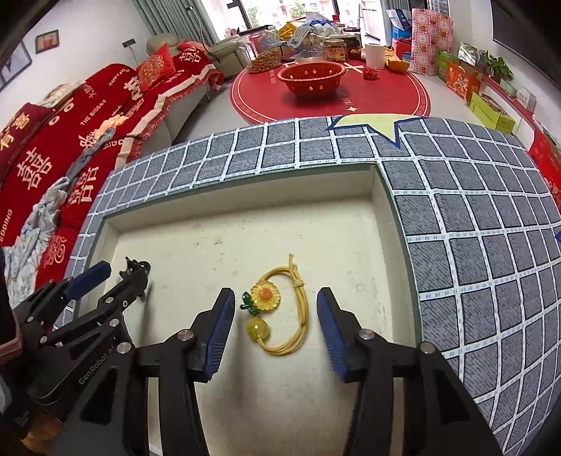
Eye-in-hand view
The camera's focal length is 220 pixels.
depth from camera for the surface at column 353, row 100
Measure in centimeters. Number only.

43.8

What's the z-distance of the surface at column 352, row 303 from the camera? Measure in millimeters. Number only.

126

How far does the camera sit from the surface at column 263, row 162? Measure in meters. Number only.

0.212

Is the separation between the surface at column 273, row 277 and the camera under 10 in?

yes

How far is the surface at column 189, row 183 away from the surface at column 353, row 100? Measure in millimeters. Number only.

463

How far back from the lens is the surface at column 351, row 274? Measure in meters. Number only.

0.135

